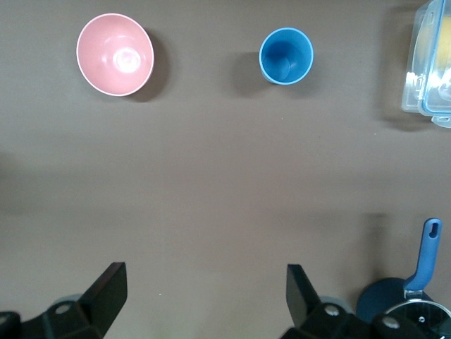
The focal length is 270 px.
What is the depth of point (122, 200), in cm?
58.0
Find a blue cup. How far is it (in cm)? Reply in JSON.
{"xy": [287, 49], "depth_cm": 47.9}
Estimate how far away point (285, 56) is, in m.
0.504
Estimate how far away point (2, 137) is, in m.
0.558
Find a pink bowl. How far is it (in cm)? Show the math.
Position in the image: (115, 49)
Edges: (77, 54), (153, 54)
Size in pixels = 153 - 77 = 76 px
Physical size ≈ 13.2 cm
Distance from the camera = focal length · physical size / size in pixels = 270 · 13.2 / 76 = 46.9 cm
